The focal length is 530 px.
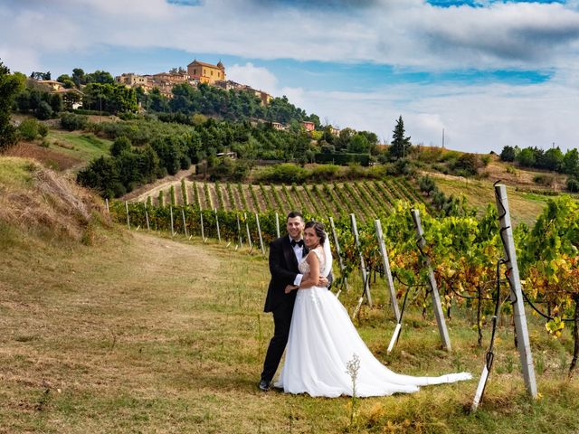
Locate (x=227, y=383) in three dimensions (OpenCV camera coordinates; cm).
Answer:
(-60, 161, 509)

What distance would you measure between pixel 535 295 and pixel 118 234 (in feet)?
41.5

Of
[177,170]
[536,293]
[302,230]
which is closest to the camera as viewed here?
[302,230]

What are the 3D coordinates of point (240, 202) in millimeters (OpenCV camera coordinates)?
(-4195, -1270, 44938)

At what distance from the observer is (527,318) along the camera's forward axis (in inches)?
400

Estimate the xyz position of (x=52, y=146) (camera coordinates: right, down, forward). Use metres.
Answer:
(-23.36, -7.01, 52.16)

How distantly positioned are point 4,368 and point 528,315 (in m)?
9.27

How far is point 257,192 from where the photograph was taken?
159 ft

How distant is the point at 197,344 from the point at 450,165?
228 feet

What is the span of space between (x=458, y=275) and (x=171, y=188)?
130 feet

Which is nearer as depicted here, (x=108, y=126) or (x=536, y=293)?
(x=536, y=293)

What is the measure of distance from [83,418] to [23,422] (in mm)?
411

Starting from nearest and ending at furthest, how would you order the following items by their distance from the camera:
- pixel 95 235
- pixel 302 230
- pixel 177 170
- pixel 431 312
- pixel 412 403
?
pixel 412 403
pixel 302 230
pixel 431 312
pixel 95 235
pixel 177 170

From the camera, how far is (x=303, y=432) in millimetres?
3895

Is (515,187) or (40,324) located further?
(515,187)

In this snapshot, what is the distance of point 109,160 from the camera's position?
42.3 m

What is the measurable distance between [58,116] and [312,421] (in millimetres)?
75366

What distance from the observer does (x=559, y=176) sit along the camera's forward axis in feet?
242

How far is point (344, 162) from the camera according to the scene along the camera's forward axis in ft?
229

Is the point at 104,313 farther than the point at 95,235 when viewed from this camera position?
No

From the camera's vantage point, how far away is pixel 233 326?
7551 mm

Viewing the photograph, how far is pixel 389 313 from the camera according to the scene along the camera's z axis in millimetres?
9266

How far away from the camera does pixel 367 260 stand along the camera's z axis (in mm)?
11836
